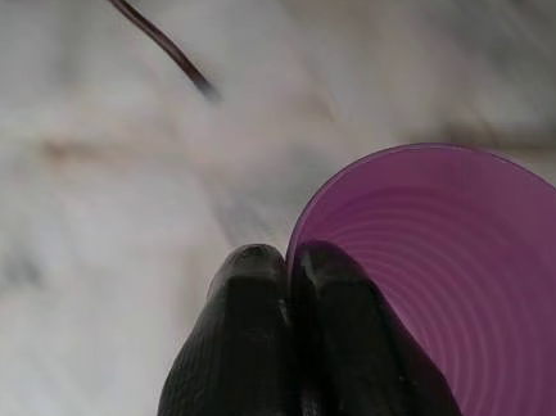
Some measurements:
As far as I can tell, the purple plastic cup at x=502, y=329 is 5 inches from the camera.
Between pixel x=71, y=351 and pixel x=492, y=302, the lens is nearest to pixel x=492, y=302.
Along the camera's viewing axis, pixel x=185, y=77 is 40 inches out.
